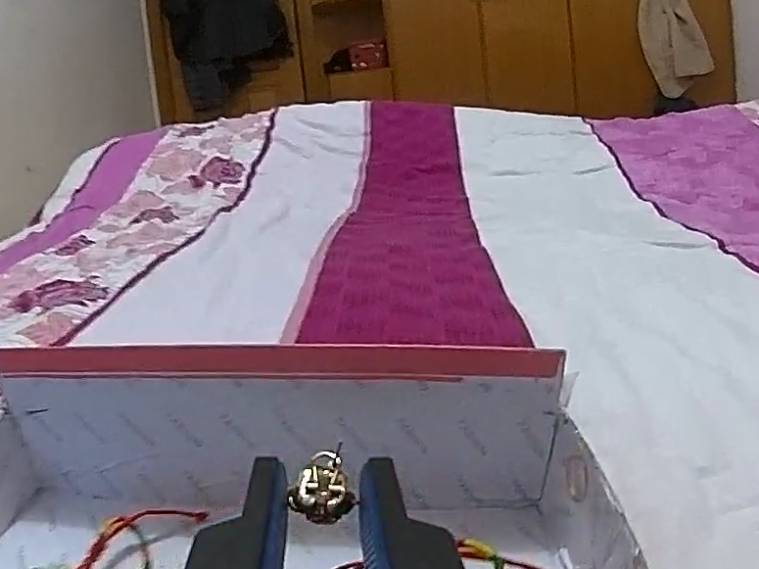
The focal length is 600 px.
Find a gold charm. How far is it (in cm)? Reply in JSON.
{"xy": [319, 495], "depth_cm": 11.8}
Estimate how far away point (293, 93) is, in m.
3.015
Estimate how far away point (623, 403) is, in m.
0.316
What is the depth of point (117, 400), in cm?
26.9
